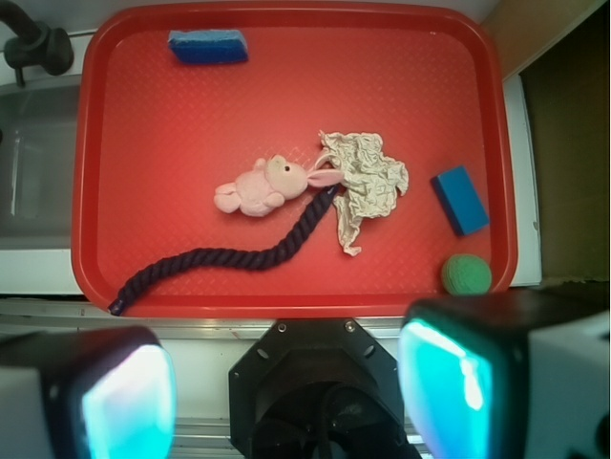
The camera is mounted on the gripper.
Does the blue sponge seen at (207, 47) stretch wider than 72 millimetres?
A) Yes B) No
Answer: B)
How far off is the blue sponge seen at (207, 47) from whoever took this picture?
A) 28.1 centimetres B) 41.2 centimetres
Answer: A)
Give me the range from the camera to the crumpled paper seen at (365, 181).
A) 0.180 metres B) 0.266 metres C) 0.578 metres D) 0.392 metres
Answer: B)
